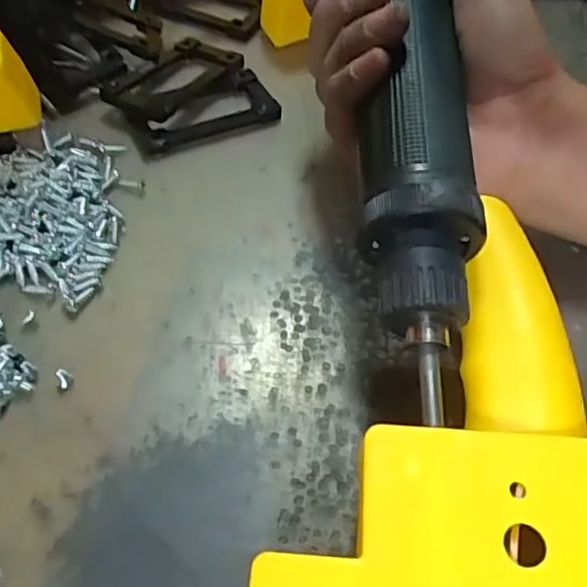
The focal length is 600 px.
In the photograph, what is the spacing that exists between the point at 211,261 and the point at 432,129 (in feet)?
0.359

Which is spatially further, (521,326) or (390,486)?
(521,326)

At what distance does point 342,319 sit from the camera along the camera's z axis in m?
0.241

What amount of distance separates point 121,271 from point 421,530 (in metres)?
0.163

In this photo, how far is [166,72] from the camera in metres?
0.347

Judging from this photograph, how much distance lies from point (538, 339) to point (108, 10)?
310 millimetres

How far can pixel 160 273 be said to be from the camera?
25.7cm

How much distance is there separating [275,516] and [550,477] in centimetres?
8.5

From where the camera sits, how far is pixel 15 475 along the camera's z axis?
0.202 metres

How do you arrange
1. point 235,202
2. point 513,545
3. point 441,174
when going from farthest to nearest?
point 235,202 > point 441,174 > point 513,545

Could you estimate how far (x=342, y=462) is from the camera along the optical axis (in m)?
0.207

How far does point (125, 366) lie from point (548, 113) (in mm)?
182

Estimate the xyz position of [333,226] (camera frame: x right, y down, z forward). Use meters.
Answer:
(0.018, -0.030, 0.272)

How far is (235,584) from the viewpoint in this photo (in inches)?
7.20

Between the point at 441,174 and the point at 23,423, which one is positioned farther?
the point at 23,423

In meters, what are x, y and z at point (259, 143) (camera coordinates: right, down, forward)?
(-0.017, -0.078, 0.312)

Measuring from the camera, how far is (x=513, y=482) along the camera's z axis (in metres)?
0.160

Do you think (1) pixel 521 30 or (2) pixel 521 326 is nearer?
(2) pixel 521 326

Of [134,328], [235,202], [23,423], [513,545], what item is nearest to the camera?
[513,545]

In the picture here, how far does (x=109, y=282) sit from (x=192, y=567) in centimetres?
12.0

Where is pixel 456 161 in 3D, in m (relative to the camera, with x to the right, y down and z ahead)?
(0.053, -0.043, 0.195)

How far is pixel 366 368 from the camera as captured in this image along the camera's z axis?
0.754 feet

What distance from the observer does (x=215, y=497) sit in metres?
0.197
